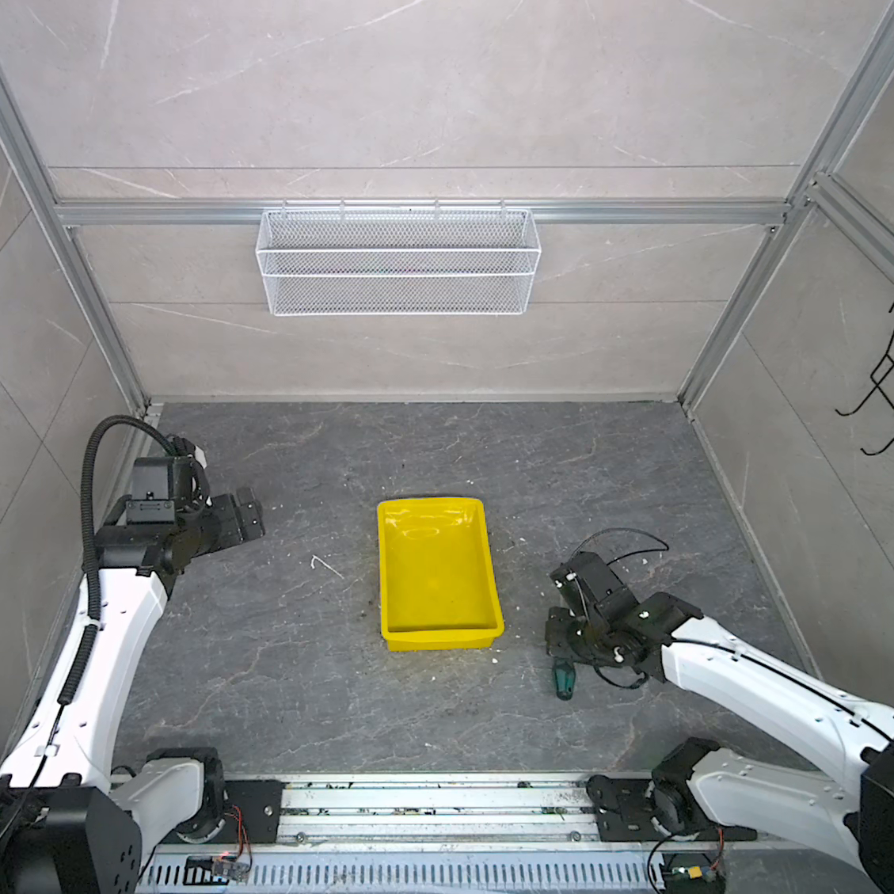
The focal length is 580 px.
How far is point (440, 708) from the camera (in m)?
0.837
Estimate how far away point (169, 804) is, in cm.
57.0
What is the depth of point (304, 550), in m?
1.004
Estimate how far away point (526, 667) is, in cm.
87.1
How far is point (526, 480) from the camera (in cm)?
110.3
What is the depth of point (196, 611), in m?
0.927
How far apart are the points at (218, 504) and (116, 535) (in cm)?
17.5
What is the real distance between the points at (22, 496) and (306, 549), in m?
0.442
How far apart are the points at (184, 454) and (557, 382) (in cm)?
87.8
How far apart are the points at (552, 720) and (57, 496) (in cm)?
86.4
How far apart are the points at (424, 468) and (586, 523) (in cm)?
31.3
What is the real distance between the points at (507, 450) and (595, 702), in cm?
48.6
